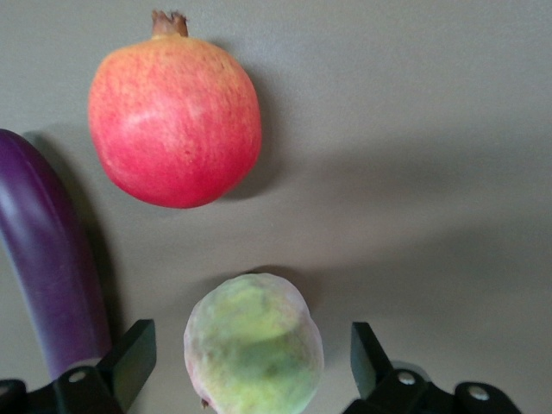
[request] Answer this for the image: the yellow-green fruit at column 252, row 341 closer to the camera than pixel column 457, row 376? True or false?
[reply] true
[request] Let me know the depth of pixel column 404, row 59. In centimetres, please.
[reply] 17.4 centimetres
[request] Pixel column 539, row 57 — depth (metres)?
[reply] 0.167 metres
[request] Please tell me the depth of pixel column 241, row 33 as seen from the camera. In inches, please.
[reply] 7.1 inches
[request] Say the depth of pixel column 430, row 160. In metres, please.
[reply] 0.184 metres
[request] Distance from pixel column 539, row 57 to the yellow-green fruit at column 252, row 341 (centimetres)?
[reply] 19.9 centimetres
